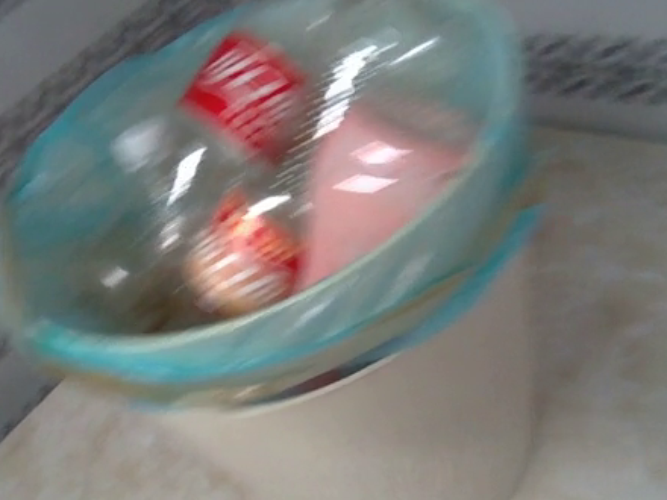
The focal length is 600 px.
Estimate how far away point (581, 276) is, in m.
0.53
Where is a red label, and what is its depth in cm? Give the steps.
Location: (244, 91)
Endpoints: (207, 60), (289, 118)
Span in pixels = √((289 - 207)² + (118 - 60)²) = 100 px
Actual span ≈ 5.2 cm
Depth = focal length × actual span / span in pixels = 600 × 5.2 / 100 = 31.2 cm
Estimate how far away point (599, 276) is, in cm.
51.9
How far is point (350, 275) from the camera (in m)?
0.20
